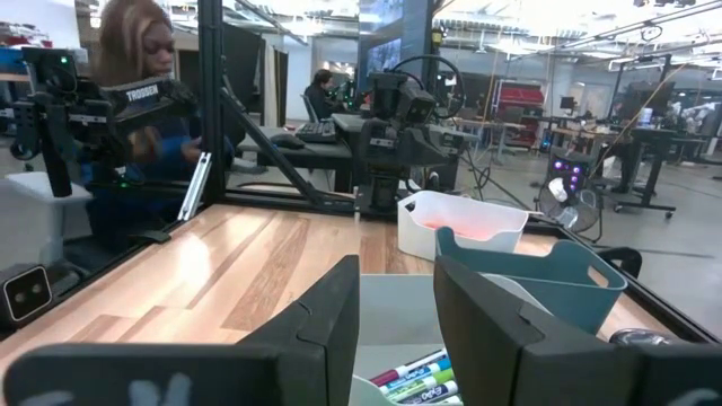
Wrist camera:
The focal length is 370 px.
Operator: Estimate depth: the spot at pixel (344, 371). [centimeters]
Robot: 7.6 centimeters.
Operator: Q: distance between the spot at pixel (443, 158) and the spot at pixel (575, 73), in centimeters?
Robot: 429.4 centimeters.
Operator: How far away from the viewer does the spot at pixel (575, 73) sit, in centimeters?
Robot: 399.6 centimeters.
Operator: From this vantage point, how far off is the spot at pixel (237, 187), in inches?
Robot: 32.6 inches.
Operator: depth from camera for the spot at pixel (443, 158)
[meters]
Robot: 0.586 meters.
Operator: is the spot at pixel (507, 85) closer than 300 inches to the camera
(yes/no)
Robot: Yes.
